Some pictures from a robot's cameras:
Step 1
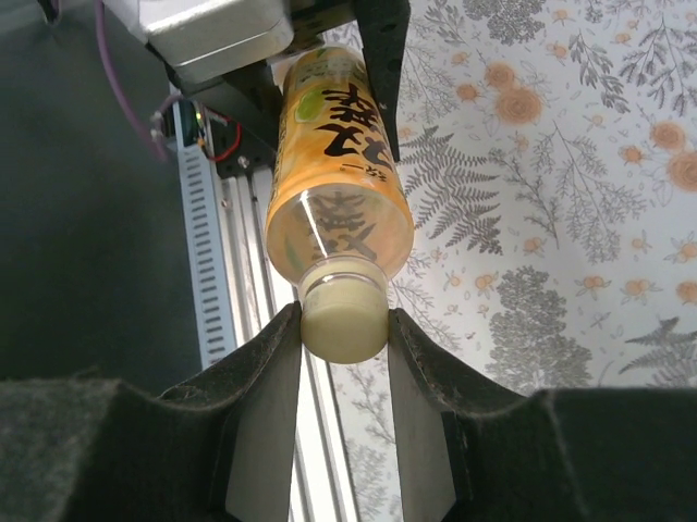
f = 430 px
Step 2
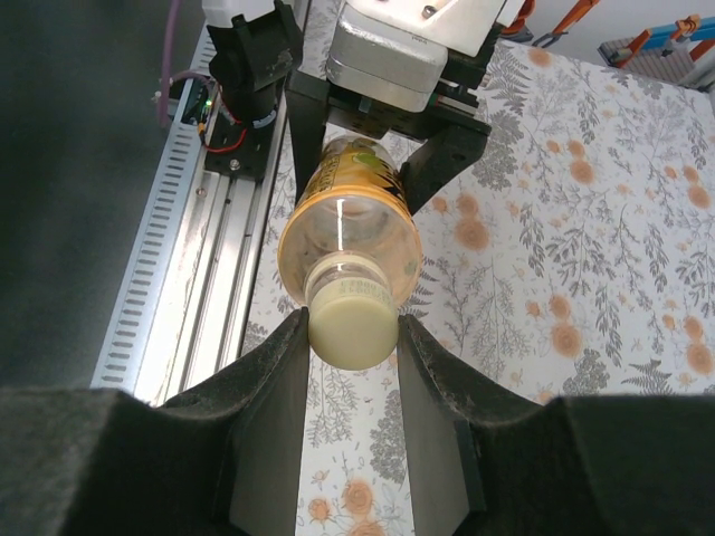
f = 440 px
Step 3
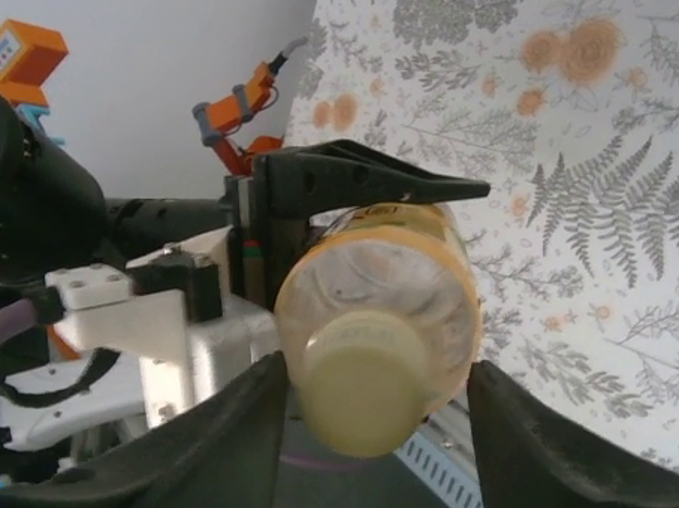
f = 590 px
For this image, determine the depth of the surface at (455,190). 26.3 cm
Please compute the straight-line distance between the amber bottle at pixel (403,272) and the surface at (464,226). 36.3 cm
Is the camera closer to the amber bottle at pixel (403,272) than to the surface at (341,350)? nope
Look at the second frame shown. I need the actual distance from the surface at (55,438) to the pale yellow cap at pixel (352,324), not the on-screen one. 11.1 cm
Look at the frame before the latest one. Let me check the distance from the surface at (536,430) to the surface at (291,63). 48.6 cm
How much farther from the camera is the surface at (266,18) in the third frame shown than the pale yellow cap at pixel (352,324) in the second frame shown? 59.9 cm
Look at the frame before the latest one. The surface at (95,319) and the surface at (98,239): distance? 8.8 cm
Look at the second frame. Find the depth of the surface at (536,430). 4.3 cm
